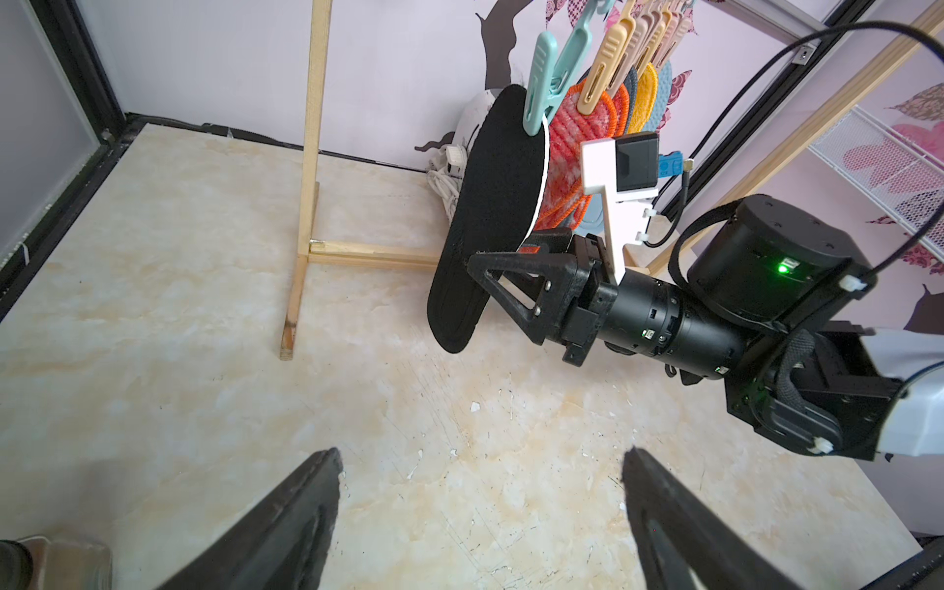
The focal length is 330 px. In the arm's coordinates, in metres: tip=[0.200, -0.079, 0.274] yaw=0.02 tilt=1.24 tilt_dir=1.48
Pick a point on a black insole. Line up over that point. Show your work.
Black insole: at (496, 203)
Where the gripper would land: (383, 563)
Gap right in the picture ≈ 0.032 m
Gap up in the picture ≈ 0.196 m
Picture right, in the arm's axes = (cos(yaw), sin(yaw)) = (cos(0.02), sin(0.02)) = (1.000, 0.020)
Picture up, in the arm's axes = (-sin(yaw), cos(yaw)) = (-0.020, 1.000)
Move = gap right × picture right + gap up × picture up = 0.032 × (1.000, 0.020) + 0.196 × (-0.020, 1.000) = (0.028, 0.197) m
Goal = tip + move = (0.200, -0.079) + (0.028, 0.197) = (0.228, 0.118) m
Length of the move = √(0.028² + 0.197²) = 0.199 m
Lined up to begin with (within 0.02 m)? 0.199 ≥ 0.02, so no
